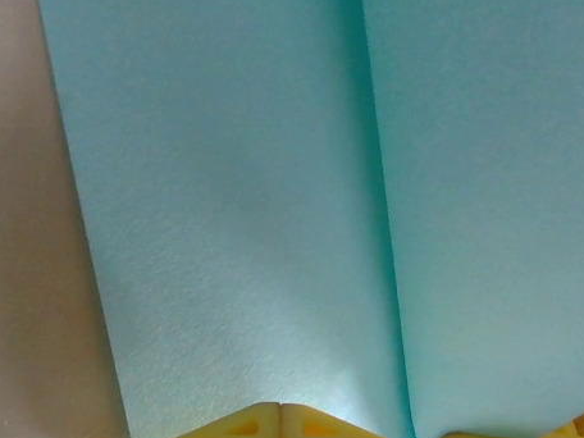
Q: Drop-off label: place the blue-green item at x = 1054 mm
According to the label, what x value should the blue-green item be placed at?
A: 1054 mm
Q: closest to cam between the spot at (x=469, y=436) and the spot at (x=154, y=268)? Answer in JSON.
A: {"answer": "spot at (x=154, y=268)"}
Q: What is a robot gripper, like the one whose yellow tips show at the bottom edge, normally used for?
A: It is normally used for grasping and moving objects.
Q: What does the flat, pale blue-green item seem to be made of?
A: It seems to be made of paper, card or a similar thin sheet material.
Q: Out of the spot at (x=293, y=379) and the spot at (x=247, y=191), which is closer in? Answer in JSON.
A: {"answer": "spot at (x=247, y=191)"}
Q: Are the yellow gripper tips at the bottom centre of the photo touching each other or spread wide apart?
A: touching each other
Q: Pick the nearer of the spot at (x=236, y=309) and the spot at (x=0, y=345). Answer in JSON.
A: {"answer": "spot at (x=0, y=345)"}
